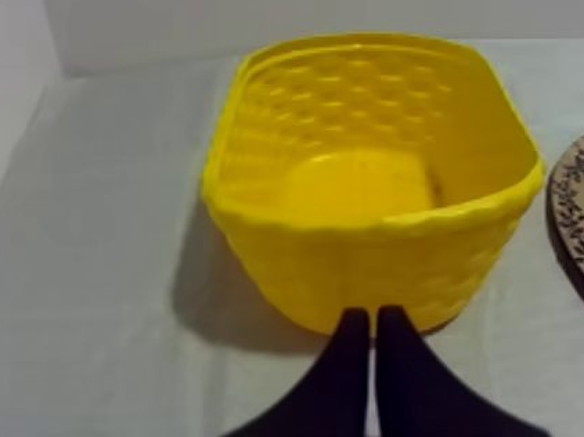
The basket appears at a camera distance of 46 centimeters.
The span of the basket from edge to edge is 18 centimeters.
